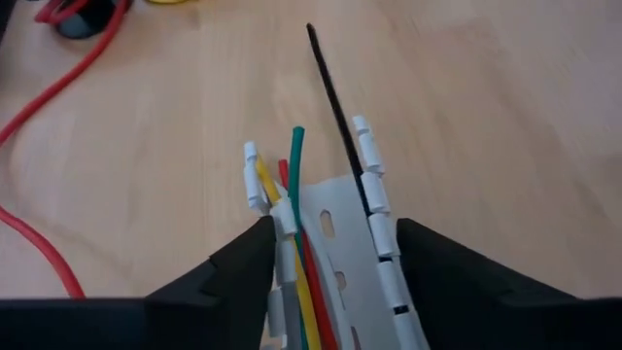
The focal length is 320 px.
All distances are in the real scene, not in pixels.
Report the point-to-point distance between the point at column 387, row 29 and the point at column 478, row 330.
16.0 centimeters
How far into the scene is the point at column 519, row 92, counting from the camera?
14.7 centimeters
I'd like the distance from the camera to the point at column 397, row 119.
15.3 centimeters
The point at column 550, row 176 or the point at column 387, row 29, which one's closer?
the point at column 550, row 176
